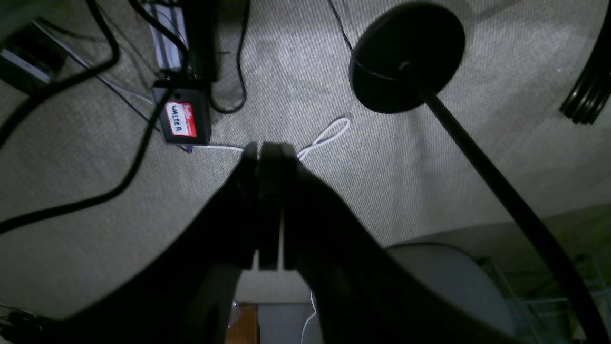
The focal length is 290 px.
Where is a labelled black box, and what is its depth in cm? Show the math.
Pixel: (182, 120)
Edges: (160, 112), (209, 112)
Span in the image = 209 − 160 = 49 px
Real span ≈ 9.8 cm
Distance = focal length × real span ÷ span in the image = 290 × 9.8 ÷ 49 = 58.0 cm
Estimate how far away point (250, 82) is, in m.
0.596
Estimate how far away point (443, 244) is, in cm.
111.5
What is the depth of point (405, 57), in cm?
54.4
